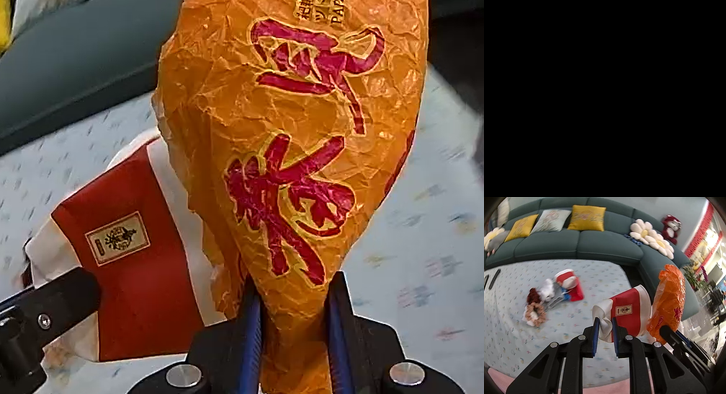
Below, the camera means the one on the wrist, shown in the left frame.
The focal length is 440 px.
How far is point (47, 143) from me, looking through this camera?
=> 61.0 centimeters
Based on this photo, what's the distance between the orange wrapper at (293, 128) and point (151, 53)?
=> 87.1 centimeters
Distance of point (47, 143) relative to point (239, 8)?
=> 57.5 centimeters
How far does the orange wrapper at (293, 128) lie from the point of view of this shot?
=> 10.6 centimeters
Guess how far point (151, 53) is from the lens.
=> 90.2 centimeters
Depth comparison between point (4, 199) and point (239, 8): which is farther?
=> Point (4, 199)
